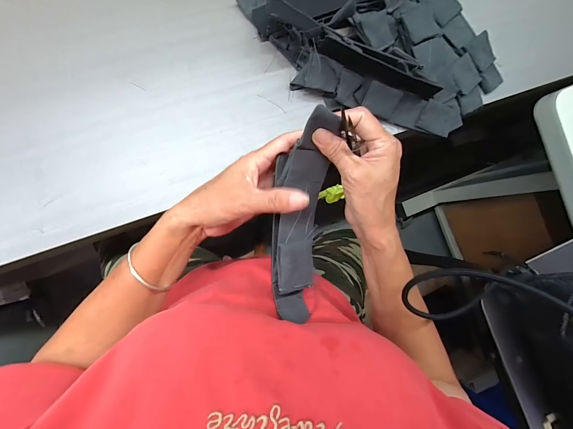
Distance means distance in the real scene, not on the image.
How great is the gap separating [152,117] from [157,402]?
378mm

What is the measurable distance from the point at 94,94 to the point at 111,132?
0.06 m

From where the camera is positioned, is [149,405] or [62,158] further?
[62,158]

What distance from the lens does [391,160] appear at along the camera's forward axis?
25.6cm

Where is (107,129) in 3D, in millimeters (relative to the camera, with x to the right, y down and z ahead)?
(-257, -122, 410)

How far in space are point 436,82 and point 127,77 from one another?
17.59 inches

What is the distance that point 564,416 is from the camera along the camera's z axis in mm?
359

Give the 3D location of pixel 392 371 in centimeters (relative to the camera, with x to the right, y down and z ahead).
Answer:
(8.2, 12.2, 22.1)

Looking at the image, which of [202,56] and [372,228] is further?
[202,56]

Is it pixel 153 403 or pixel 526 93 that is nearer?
pixel 153 403

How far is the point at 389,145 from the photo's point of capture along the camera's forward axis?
0.26 m

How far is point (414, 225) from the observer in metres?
1.28

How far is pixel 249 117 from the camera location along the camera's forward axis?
1.410 ft

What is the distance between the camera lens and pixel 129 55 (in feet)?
1.36

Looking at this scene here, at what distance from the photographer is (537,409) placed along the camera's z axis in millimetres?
368

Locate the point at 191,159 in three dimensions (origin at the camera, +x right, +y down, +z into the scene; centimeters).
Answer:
(-14.1, -8.2, 42.3)

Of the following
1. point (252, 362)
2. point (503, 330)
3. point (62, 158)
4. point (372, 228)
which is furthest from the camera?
point (62, 158)

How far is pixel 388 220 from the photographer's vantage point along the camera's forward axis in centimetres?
26.8

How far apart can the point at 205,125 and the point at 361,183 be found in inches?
10.85

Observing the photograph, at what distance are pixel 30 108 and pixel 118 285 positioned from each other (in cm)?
31.6

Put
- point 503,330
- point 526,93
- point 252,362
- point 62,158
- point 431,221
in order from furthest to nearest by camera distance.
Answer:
point 431,221
point 526,93
point 62,158
point 503,330
point 252,362

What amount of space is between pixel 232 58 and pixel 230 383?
1.396 ft

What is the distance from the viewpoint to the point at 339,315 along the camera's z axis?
0.32m
